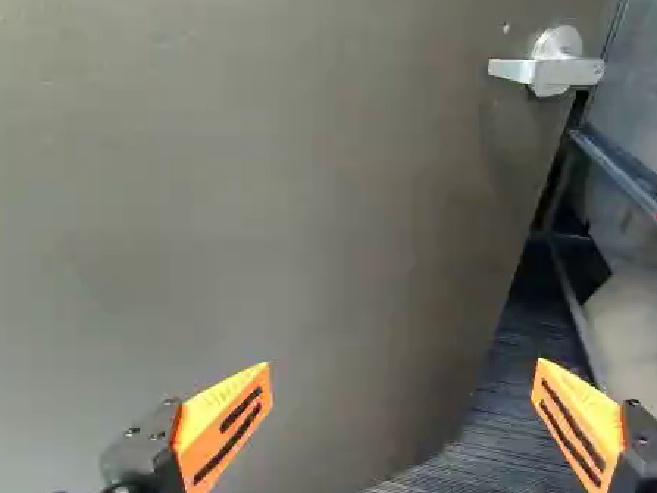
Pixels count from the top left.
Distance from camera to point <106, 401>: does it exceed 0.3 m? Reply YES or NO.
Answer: YES
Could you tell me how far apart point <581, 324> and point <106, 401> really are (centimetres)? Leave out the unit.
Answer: 151.1
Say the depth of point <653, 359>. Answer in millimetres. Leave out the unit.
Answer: 896
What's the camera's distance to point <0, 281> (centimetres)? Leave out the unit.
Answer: 38.5
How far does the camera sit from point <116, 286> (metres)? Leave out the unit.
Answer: 0.419
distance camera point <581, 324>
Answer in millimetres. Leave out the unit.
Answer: 1237
